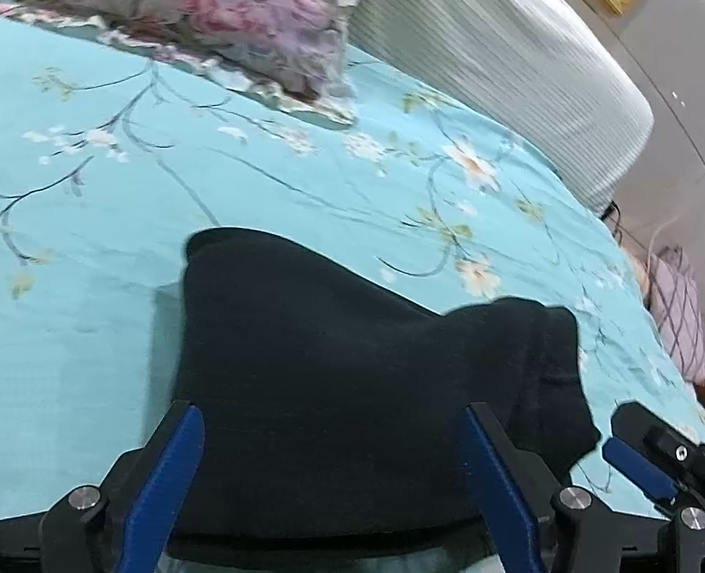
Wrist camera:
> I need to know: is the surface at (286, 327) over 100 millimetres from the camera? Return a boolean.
True
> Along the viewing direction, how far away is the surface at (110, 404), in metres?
0.178 metres.
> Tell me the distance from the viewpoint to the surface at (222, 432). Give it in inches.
6.0 inches.
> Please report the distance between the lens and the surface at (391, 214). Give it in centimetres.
42.8 centimetres.
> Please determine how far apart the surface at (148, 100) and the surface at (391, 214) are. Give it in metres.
0.251 metres.
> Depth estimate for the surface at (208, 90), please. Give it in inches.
15.6 inches.
